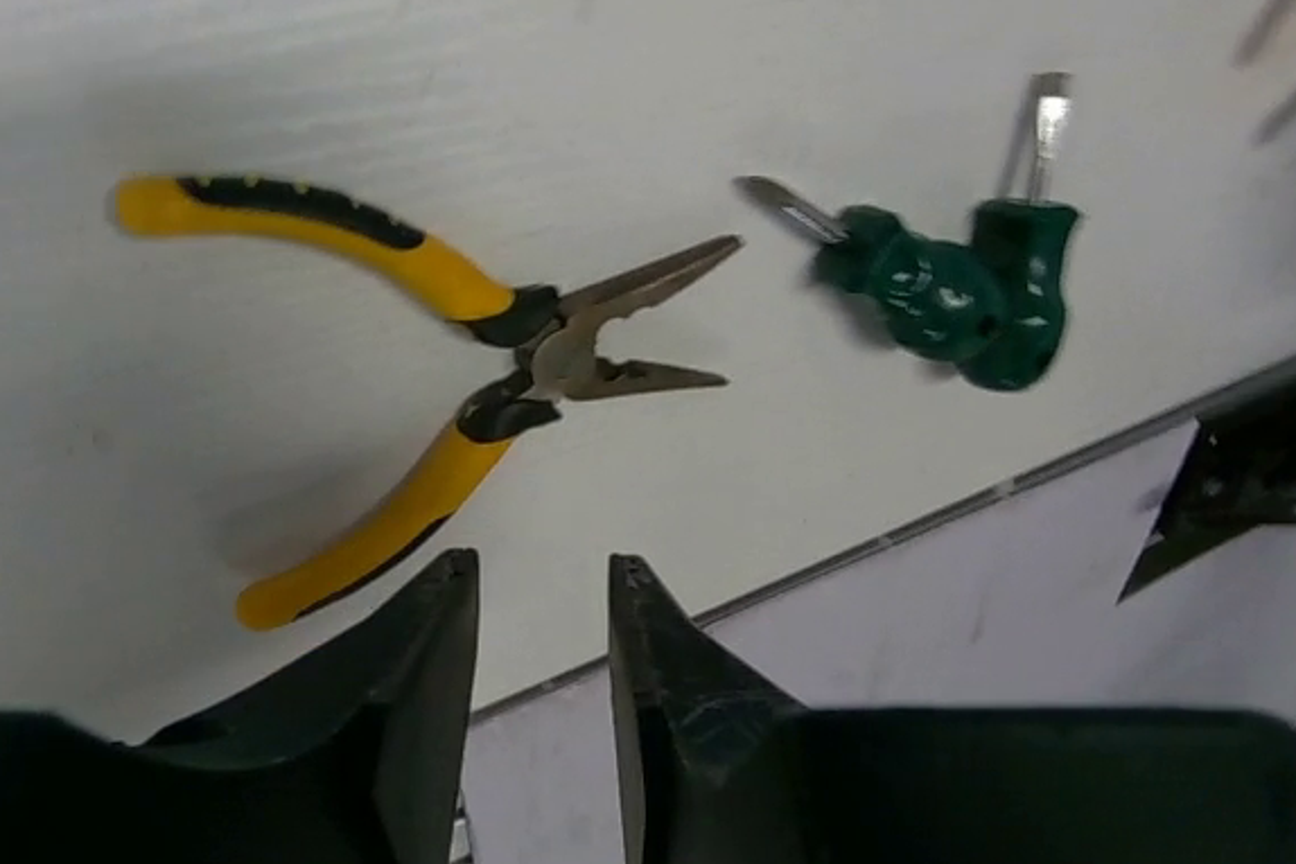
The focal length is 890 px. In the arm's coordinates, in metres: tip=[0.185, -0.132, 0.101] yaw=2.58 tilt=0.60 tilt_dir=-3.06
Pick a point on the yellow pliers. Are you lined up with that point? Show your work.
Yellow pliers: at (547, 323)
Spot straight below the gripper: (378, 377)
Gap right in the picture ≈ 0.041 m
Gap up in the picture ≈ 0.010 m
Picture right, in the arm's axes = (cos(yaw), sin(yaw)) = (cos(2.58), sin(2.58)) = (-0.846, 0.533)
Picture up, in the arm's axes = (-sin(yaw), cos(yaw)) = (-0.533, -0.846)
Move = gap right * picture right + gap up * picture up = 0.041 * (-0.846, 0.533) + 0.010 * (-0.533, -0.846) = (-0.040, 0.013) m
Goal = tip + move = (0.185, -0.132) + (-0.040, 0.013) = (0.145, -0.119) m
Distance to move = sqrt((-0.040)^2 + 0.013^2) = 0.042 m
Lined up (within 0.02 m)? 0.042 >= 0.02, so no
